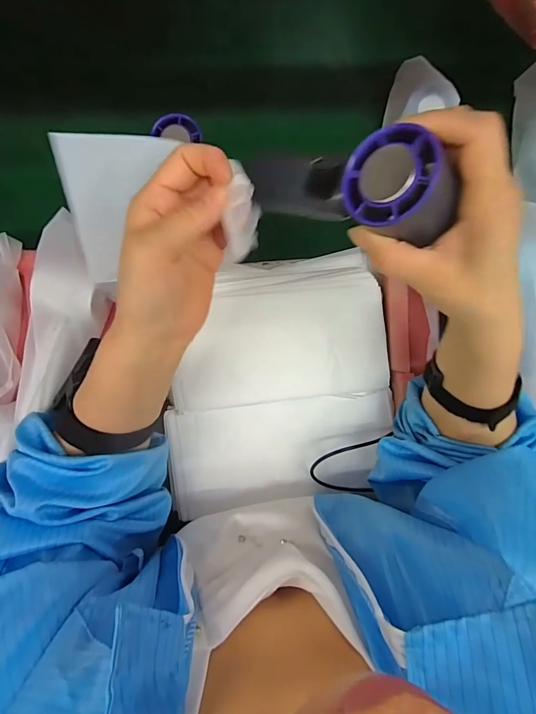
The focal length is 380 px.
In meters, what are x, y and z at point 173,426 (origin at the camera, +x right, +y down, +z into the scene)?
(-0.100, 0.074, 0.398)

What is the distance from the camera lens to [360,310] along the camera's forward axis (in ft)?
1.259

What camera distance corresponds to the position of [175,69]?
0.627 metres

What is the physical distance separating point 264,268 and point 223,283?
59 mm

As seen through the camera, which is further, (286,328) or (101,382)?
(286,328)

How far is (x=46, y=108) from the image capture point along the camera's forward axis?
24.22 inches

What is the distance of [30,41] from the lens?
54.3cm

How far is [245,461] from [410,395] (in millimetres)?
187

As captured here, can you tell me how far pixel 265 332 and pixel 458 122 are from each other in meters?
0.240

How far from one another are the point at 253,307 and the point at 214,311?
39 mm

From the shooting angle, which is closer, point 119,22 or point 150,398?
point 150,398

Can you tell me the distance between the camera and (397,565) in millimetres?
250

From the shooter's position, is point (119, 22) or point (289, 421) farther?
point (119, 22)

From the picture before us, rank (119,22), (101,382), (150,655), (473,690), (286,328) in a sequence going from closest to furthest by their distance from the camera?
(473,690) < (150,655) < (101,382) < (286,328) < (119,22)

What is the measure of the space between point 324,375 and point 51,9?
64.1cm

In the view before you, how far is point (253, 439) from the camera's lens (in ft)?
1.350

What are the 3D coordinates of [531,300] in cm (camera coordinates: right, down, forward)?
(26.3, -5.7, 37.6)

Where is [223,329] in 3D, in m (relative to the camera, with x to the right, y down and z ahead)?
(-0.045, -0.028, 0.380)

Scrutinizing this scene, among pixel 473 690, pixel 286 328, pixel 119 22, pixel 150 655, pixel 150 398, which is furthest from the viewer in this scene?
pixel 119 22

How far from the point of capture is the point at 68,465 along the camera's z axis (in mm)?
274

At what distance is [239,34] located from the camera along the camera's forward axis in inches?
23.84

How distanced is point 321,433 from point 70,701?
0.290 m

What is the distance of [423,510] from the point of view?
0.320m
